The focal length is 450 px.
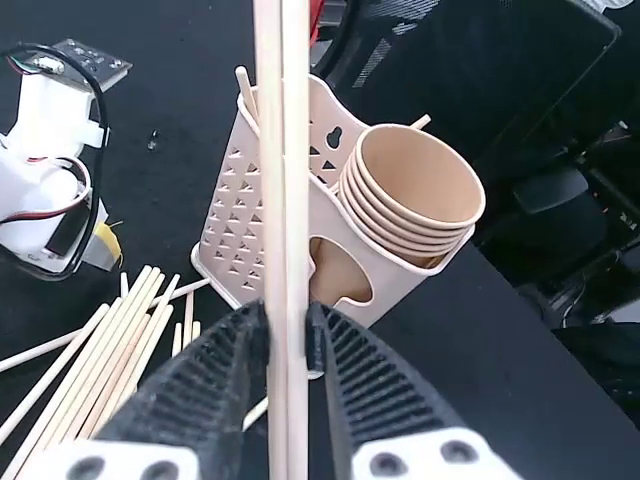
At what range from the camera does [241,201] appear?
0.292 meters

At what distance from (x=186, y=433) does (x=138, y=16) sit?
1.681 feet

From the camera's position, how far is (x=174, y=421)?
8.4 cm

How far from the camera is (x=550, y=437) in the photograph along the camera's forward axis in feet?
1.233

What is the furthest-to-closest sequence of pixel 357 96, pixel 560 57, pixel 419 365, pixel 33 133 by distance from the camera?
1. pixel 357 96
2. pixel 560 57
3. pixel 419 365
4. pixel 33 133

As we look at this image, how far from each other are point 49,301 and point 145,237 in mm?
77

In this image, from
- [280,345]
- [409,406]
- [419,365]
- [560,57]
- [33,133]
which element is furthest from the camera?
[560,57]

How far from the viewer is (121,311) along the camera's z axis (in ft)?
0.996

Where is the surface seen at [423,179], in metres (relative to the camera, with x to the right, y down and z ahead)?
(0.068, -0.033, 0.283)

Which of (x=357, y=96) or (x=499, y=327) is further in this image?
(x=357, y=96)

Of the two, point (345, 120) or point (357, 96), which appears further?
point (357, 96)

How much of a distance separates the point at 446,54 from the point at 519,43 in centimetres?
9.4

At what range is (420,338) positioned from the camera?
1.255 feet

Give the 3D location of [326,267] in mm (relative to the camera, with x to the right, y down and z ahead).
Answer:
(8, 22, 286)

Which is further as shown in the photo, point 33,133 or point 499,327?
point 499,327

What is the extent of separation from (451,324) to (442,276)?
48 mm

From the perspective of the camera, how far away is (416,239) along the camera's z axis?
23.2 cm

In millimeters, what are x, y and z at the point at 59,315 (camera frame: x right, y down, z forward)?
(-163, 53, 293)

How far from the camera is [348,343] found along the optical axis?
10.7cm

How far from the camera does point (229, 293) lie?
343 mm

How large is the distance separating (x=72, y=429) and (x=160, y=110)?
0.278 metres

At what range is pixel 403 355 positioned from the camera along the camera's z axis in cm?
36.7

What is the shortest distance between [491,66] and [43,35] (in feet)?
1.678
